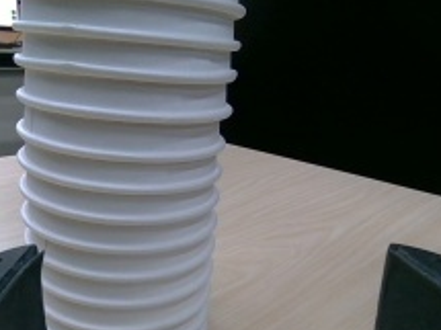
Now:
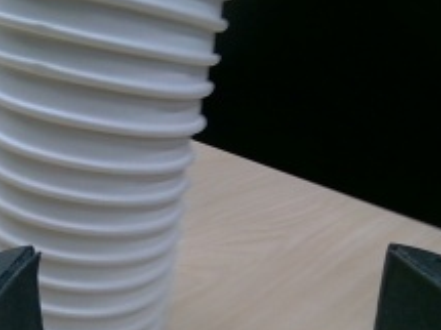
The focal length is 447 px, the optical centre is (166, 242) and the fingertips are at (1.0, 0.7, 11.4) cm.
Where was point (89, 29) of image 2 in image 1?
[111, 25]
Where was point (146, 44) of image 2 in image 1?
[167, 33]
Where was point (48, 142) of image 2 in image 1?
[80, 138]
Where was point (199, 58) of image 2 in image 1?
[221, 43]
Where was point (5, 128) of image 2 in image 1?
[40, 129]
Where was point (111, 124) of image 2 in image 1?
[139, 114]
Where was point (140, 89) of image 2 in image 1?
[164, 77]
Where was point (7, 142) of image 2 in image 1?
[42, 142]
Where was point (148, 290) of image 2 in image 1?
[190, 279]
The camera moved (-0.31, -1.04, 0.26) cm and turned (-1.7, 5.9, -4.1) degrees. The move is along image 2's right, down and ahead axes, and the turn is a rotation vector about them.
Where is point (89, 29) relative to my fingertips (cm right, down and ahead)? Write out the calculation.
In image 1: (111, 25)
Lens distortion: small
Without the rotation = (111, 25) rotated by (1.7, -5.9, 4.1) degrees = (79, -1)
Parallax in y = -1 - 29 = -30 px
Pixels from centre = -1 - 242 = -243 px
Depth = (focal length * move down - pixels from centre * move ahead) / parallax = (447 * (-1.04) - (-243) * 0.26) / (-30) = (-464.88 - (-63.18)) / (-30) = -401.7 / (-30) = 13.4 cm
Right of the camera = (x - centre x) * depth / focal length = (89 - 166) * 13.4 / 447 = -2.3 cm
Down from the camera = (y - centre y) * depth / focal length = (29 - 242) * 13.4 / 447 = -6.4 cm
Offset = (right, down, depth) - fingertips = (-2.3, -6.4, 13.4) - (1.0, 0.7, 11.4) = (-3.3, -7.1, 2.0) cm
Would the fingertips close on that exact spot? no
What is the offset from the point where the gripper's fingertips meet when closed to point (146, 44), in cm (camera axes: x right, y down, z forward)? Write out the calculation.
In image 1: (167, 33)
Lens distortion: small
Without the rotation = (167, 33) rotated by (1.7, -5.9, 4.1) degrees = (136, 15)
Parallax in y = 15 - 44 = -29 px
Pixels from centre = 15 - 242 = -227 px
Depth = (focal length * move down - pixels from centre * move ahead) / parallax = (447 * (-1.04) - (-227) * 0.26) / (-29) = (-464.88 - (-59.02)) / (-29) = -405.86 / (-29) = 14.0 cm
Right of the camera = (x - centre x) * depth / focal length = (146 - 166) * 14.0 / 447 = -0.6 cm
Down from the camera = (y - centre y) * depth / focal length = (44 - 242) * 14.0 / 447 = -6.2 cm
Offset = (right, down, depth) - fingertips = (-0.6, -6.2, 14.0) - (1.0, 0.7, 11.4) = (-1.6, -6.9, 2.6) cm
Would the fingertips close on that exact spot? no
